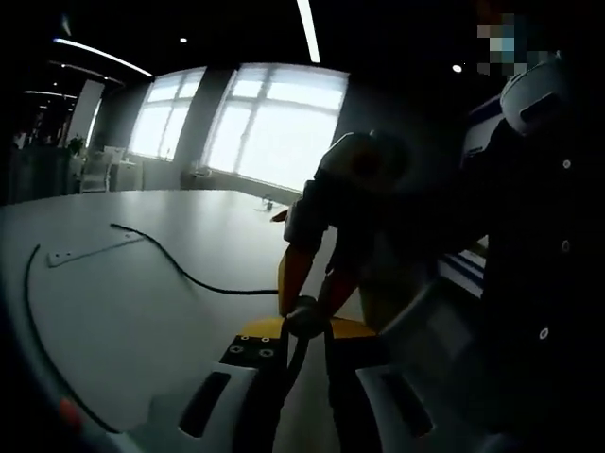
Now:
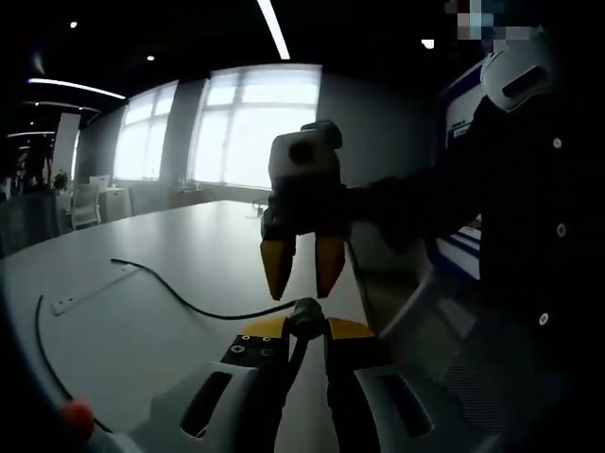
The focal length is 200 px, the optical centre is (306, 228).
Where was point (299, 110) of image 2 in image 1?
[321, 114]
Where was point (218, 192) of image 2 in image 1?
[229, 182]
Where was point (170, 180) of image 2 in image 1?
[184, 163]
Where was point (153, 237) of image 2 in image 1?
[161, 212]
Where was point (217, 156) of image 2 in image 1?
[234, 147]
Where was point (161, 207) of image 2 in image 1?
[171, 186]
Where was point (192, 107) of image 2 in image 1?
[216, 95]
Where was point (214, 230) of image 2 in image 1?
[221, 217]
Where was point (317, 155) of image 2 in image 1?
moved
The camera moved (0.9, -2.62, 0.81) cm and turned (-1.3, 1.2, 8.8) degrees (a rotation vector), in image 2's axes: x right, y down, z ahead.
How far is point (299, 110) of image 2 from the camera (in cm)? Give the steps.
Match in image 1: (321, 114)
Lens distortion: too large to triangulate
Estimated depth ≈ 230.1 cm
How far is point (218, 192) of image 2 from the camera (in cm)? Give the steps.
Match in image 1: (229, 182)
Lens distortion: too large to triangulate
Estimated depth ≈ 259.1 cm
